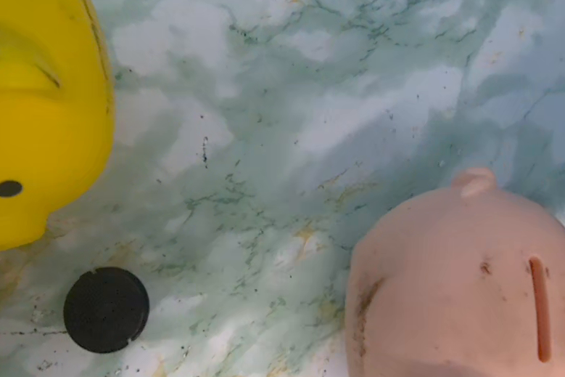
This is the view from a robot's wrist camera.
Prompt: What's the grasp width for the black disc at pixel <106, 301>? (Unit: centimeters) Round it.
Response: A gripper closing on the black disc at pixel <106, 301> needs an opening of about 4 cm.

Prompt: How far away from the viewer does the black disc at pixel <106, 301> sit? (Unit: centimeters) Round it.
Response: From where the picture was taken, the black disc at pixel <106, 301> is about 22 cm away.

